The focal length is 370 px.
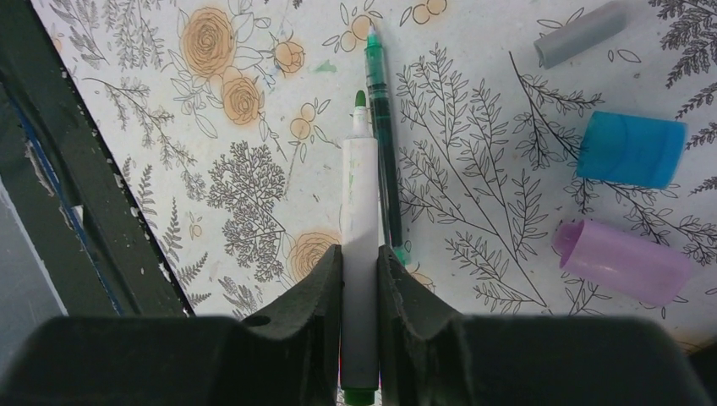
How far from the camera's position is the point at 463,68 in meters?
0.168

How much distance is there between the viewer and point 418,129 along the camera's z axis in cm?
17.9

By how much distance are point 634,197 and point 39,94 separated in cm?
38.9

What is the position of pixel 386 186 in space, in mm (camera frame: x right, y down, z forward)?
(12, -10, 182)

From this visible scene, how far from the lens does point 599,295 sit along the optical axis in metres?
0.162

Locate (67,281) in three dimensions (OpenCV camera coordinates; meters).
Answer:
(-0.238, 0.060, 0.292)

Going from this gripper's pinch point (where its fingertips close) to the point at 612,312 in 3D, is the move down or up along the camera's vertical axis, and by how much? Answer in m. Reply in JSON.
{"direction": "down", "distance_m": 0.028}

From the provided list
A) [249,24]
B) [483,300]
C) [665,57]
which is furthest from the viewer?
[249,24]

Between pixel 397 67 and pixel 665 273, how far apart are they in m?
0.142

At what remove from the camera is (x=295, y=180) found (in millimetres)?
208

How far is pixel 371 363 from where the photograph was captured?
0.117 metres

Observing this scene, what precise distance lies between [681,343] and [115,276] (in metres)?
0.344

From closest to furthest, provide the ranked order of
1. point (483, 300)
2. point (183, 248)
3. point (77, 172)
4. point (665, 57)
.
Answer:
point (665, 57), point (483, 300), point (183, 248), point (77, 172)

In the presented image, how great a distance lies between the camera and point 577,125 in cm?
15.5

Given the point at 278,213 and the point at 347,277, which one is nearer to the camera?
the point at 347,277

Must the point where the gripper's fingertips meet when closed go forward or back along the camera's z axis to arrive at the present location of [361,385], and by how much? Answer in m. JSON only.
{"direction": "back", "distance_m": 0.034}

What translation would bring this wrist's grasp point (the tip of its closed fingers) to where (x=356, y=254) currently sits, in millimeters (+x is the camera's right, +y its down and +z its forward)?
(-1, -2, -23)

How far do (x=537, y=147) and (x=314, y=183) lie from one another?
4.47 inches

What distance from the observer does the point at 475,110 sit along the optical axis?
169mm

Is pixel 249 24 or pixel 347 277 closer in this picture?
pixel 347 277

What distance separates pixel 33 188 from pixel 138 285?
12.5 cm

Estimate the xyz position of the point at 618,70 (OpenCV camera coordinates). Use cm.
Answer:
(10.4, -5.6, 14.7)

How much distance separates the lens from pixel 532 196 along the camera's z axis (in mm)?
166

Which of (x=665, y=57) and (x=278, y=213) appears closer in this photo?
(x=665, y=57)

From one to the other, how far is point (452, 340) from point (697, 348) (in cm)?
18.1

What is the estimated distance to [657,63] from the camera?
0.467 feet

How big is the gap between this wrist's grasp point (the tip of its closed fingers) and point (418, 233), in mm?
48
